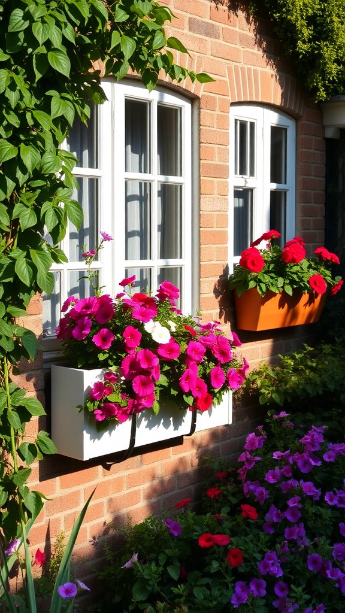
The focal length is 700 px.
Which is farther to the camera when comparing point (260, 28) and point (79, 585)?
point (260, 28)

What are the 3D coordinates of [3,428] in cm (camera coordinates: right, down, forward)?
(-63, 46, 263)

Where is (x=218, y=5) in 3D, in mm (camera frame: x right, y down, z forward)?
(258, -1673, 3916)

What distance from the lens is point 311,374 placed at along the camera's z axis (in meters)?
4.12

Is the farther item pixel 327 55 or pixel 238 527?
pixel 327 55

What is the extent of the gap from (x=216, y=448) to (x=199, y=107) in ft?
6.22

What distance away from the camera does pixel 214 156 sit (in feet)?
12.8

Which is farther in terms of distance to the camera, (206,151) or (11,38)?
(206,151)

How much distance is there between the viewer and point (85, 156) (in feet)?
10.9

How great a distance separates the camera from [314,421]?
13.5 ft

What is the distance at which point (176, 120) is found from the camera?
3.78m

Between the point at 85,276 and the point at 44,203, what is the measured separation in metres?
0.71

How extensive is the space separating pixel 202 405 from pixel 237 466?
3.01 ft

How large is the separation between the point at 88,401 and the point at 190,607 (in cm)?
94

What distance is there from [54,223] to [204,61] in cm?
175

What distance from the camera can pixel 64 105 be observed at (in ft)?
8.46

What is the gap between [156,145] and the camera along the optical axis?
3627 mm

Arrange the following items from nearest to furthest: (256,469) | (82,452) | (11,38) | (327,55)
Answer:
1. (11,38)
2. (82,452)
3. (256,469)
4. (327,55)

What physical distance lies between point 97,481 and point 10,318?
1006 millimetres

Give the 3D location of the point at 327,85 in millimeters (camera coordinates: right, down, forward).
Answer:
(1017, -1449, 4625)

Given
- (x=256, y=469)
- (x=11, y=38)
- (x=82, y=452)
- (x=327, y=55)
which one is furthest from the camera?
(x=327, y=55)

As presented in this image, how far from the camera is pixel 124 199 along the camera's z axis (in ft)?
11.4

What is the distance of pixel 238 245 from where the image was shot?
4.34m
